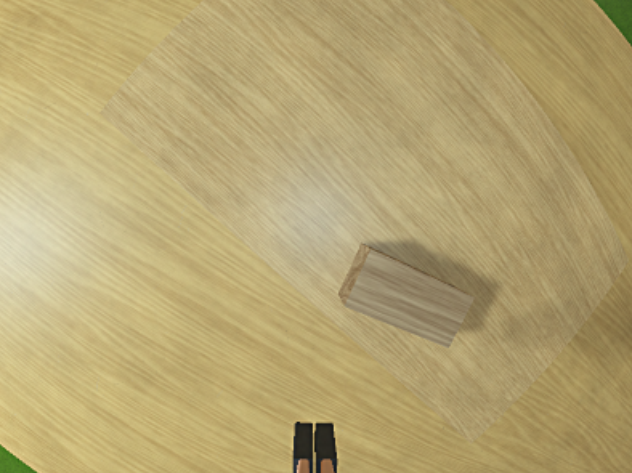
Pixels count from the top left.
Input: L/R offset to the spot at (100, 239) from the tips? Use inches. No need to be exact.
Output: That's 7 in to the left.
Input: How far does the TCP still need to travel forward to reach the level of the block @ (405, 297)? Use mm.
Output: That'd be 94 mm.
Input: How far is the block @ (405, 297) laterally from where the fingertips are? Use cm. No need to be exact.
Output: About 7 cm to the right.
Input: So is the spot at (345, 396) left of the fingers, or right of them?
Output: Confirmed: right.
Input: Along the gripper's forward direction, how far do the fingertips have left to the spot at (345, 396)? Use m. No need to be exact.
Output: Roughly 0.13 m ahead of the tips.
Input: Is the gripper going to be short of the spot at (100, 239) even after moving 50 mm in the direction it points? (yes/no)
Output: yes
